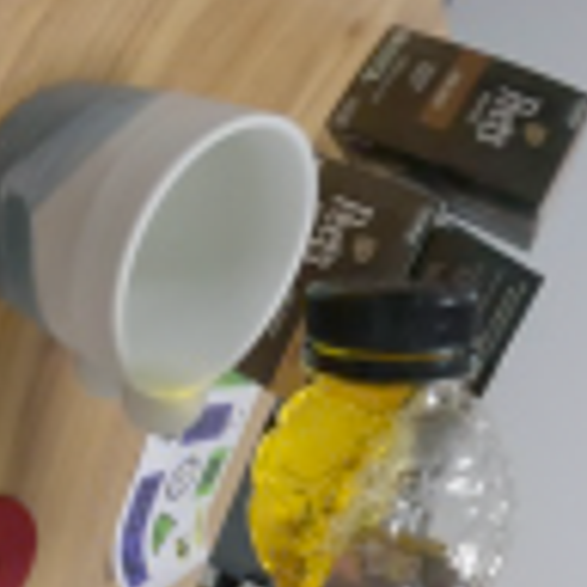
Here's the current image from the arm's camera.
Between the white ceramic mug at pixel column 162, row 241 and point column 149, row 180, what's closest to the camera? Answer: point column 149, row 180
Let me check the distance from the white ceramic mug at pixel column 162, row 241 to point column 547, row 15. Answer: 74.9 inches
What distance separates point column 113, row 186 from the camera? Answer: 4.8 inches
